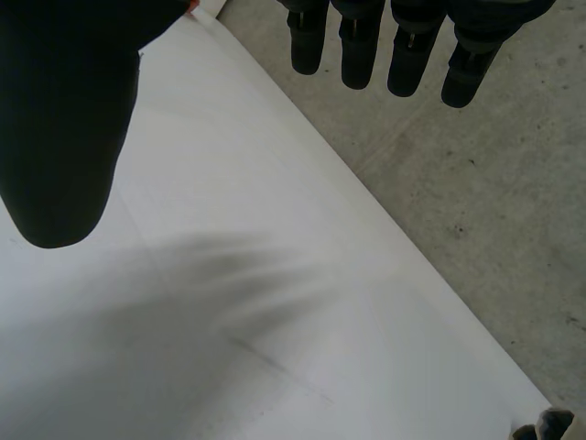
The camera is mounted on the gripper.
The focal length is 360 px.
> What distance separates the bare table at x=229, y=322 from the camera, in centimeters? Just the number.
21.9
> How far does the camera sit from the spot at pixel x=390, y=171, in centimeters? Just the number.
68.9
> distance the spot at pixel x=390, y=171 and the bare table at x=229, y=322
[centimeters] Just the number.
54.4
